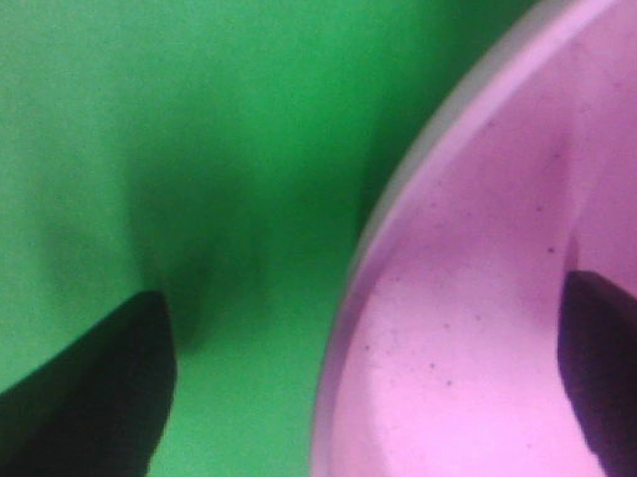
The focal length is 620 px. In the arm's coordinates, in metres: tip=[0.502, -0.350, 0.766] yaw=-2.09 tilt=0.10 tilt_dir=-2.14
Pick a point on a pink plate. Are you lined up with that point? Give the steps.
Pink plate: pixel (575, 175)
Spot straight below the gripper: (353, 326)
Offset right in the image ≈ 0.039 m
Offset up in the image ≈ 0.031 m
Image right, in the arm's axes = (cos(yaw), sin(yaw)) = (cos(-2.09), sin(-2.09)) = (-0.496, -0.868)
Image up, in the arm's axes = (-sin(yaw), cos(yaw)) = (0.868, -0.496)
Move = offset right × image right + offset up × image up = 0.039 × (-0.496, -0.868) + 0.031 × (0.868, -0.496) = (0.008, -0.049) m
New position = tip + move = (0.502, -0.350) + (0.008, -0.049) = (0.510, -0.399) m
Length of the move = √(0.008² + (-0.049)²) = 0.050 m
Lined up (within 0.02 m)? 0.050 ≥ 0.02, so no
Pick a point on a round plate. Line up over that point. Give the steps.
Round plate: pixel (553, 211)
Spot straight below the gripper: (353, 326)
Offset right in the image ≈ 0.036 m
Offset up in the image ≈ 0.024 m
Image right, in the arm's axes = (cos(yaw), sin(yaw)) = (cos(-2.09), sin(-2.09)) = (-0.496, -0.868)
Image up, in the arm's axes = (-sin(yaw), cos(yaw)) = (0.868, -0.496)
Move = offset right × image right + offset up × image up = 0.036 × (-0.496, -0.868) + 0.024 × (0.868, -0.496) = (0.003, -0.043) m
New position = tip + move = (0.502, -0.350) + (0.003, -0.043) = (0.505, -0.393) m
Length of the move = √(0.003² + (-0.043)²) = 0.043 m
Lined up before moving (within 0.02 m)? 0.043 ≥ 0.02, so no
